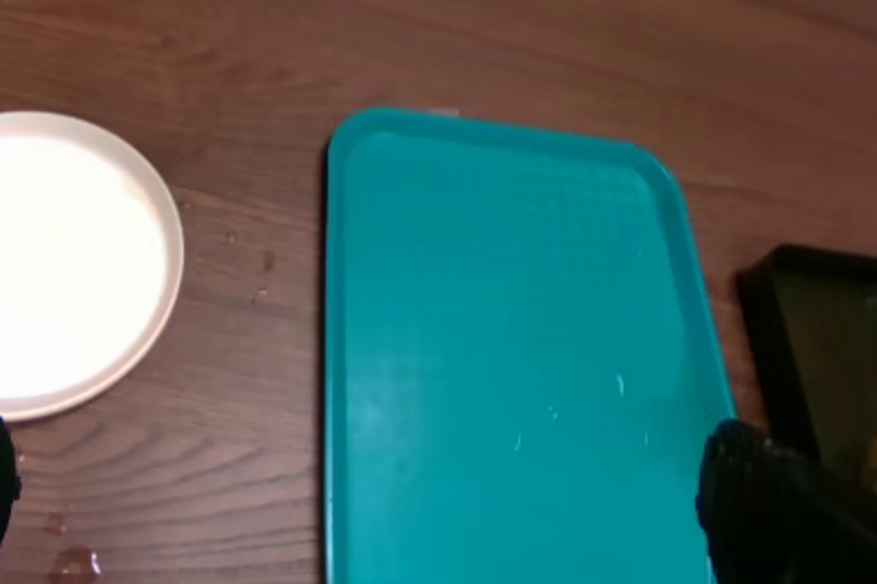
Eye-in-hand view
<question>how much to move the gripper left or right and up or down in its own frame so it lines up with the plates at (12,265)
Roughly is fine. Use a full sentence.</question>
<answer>It's 0.21 m left and 0.15 m down in the gripper's frame.</answer>
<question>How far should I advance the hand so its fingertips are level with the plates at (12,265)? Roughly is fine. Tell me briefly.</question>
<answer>About 0.29 m.</answer>
